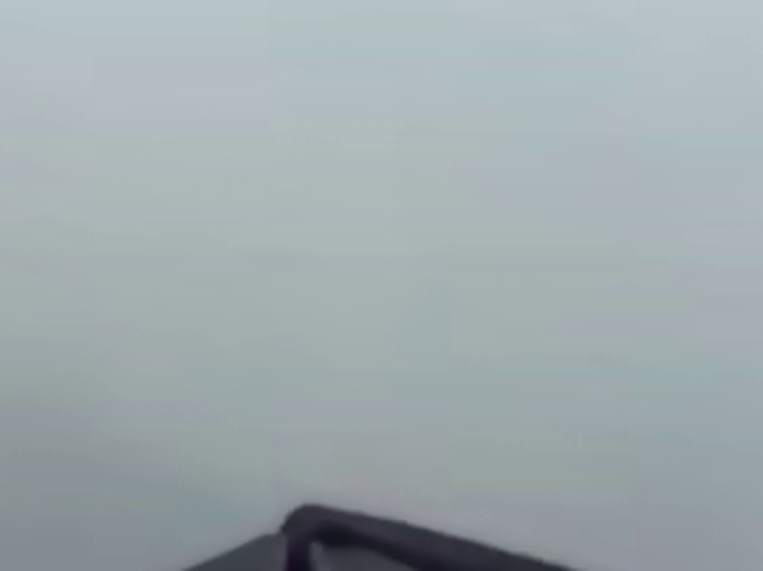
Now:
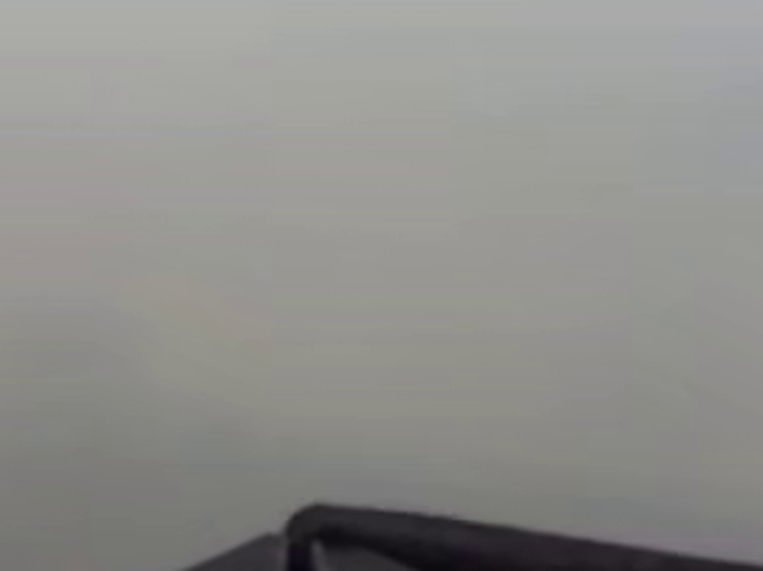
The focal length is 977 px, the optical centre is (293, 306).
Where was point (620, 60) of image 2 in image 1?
[568, 386]
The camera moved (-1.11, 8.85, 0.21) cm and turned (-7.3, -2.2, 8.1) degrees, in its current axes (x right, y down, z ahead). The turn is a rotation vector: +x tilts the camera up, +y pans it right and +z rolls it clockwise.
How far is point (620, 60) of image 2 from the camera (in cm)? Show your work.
Same point in image 1: (568, 386)
Lens distortion: too large to triangulate
Depth by eye: about 49.1 cm
